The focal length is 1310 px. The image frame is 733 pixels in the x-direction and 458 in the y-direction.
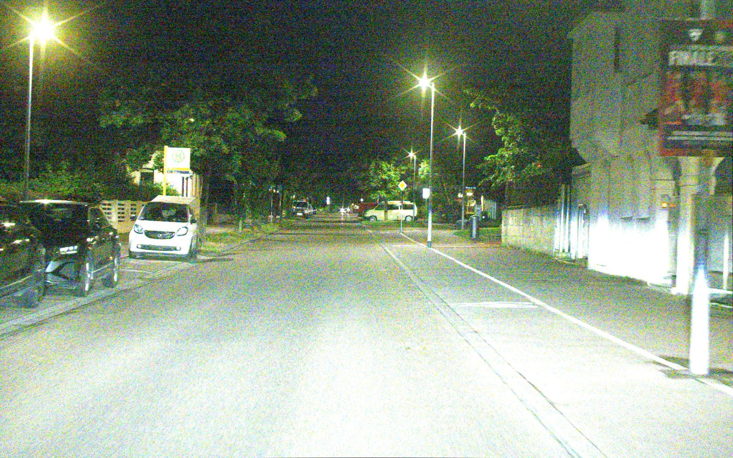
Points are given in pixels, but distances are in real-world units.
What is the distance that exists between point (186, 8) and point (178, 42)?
1655 mm

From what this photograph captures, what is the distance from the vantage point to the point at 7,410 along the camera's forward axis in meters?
9.40

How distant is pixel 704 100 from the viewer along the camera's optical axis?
1125 centimetres

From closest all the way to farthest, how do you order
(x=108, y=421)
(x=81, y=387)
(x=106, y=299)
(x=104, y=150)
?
1. (x=108, y=421)
2. (x=81, y=387)
3. (x=106, y=299)
4. (x=104, y=150)

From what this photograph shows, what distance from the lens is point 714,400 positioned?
389 inches

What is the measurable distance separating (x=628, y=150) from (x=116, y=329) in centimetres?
1547

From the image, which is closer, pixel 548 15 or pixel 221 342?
pixel 221 342

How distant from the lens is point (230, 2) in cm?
4529

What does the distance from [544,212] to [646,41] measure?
46.1 ft

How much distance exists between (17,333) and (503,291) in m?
10.1

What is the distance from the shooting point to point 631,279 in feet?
84.3

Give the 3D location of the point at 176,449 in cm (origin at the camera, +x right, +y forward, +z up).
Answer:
(-115, 804, -138)

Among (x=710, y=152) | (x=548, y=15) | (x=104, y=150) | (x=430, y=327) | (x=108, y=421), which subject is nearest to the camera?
(x=108, y=421)

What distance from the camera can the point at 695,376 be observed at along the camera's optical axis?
11.2 metres

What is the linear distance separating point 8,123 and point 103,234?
2521 cm

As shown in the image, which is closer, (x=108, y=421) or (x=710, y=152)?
(x=108, y=421)

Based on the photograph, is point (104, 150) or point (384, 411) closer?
point (384, 411)

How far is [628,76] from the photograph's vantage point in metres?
27.8

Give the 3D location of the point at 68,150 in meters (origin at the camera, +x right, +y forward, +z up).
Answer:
(-10.89, 48.25, 2.72)

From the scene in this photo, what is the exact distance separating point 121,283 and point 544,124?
73.0ft

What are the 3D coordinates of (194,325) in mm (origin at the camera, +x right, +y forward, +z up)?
(-2066, 15892, -1218)

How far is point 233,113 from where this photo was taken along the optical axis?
43970 mm

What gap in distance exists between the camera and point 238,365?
12320 mm
